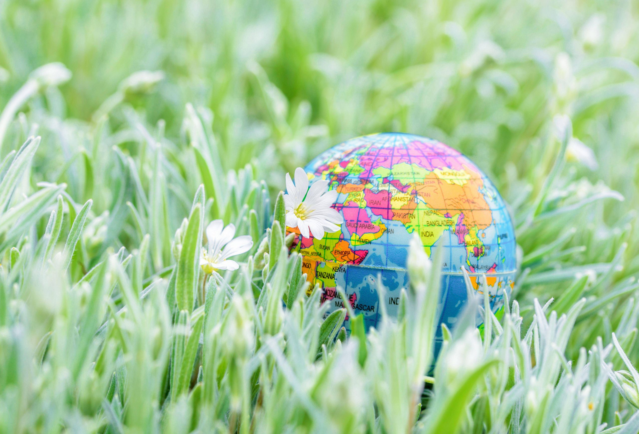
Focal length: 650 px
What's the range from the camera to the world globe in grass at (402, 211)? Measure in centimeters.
20.2 cm.
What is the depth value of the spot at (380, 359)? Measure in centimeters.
16.2 cm.
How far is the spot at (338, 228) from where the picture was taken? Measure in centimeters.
19.6 cm.
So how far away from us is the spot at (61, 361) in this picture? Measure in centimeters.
15.4 cm.
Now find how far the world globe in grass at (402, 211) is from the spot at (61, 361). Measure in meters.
0.106 m.
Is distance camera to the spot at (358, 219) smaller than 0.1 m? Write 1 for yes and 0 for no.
0
